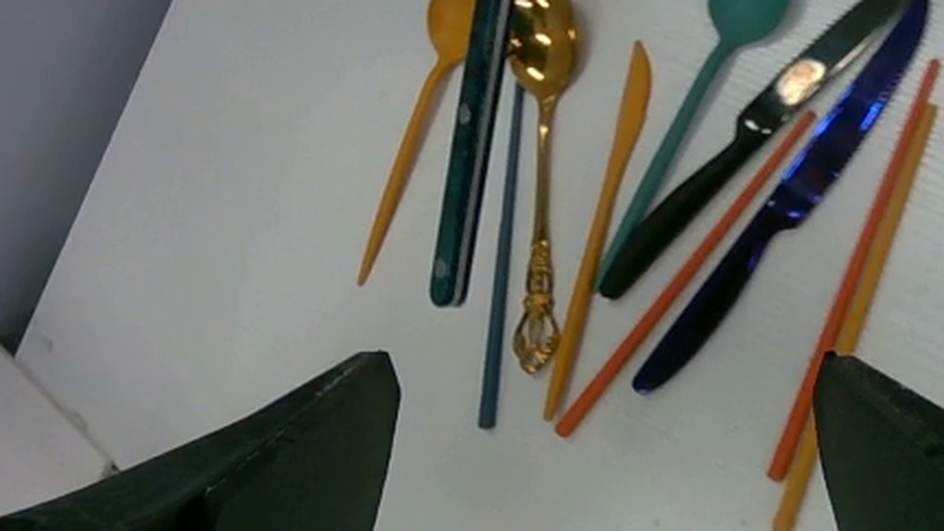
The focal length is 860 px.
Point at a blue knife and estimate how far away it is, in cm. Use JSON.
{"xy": [800, 195], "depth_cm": 37.3}
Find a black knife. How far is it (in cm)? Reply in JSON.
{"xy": [779, 114], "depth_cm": 38.2}
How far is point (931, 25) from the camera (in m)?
0.36
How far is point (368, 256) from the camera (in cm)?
47.7
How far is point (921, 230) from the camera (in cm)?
35.1
